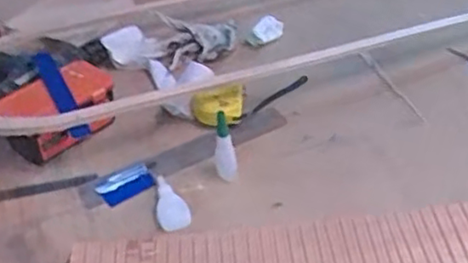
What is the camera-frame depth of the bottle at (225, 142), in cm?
78.9
